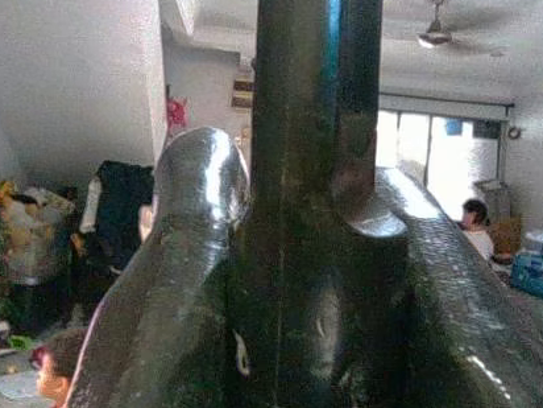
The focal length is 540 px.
**Question:** the depth at the spot at (190,194) in inches? A rough figure will do. Leave out the unit.
**Answer:** 3

**Question:** Straight-line distance, the spot at (347,168) to the spot at (245,402) in inches? A rough figure will do. Leave out the unit.
**Answer:** 1

**Question:** Estimate, in the real 3D scene, the distance from the spot at (190,194) to the spot at (307,384). In inches, please. A rough figure will do. Leave out the unit.
**Answer:** 1

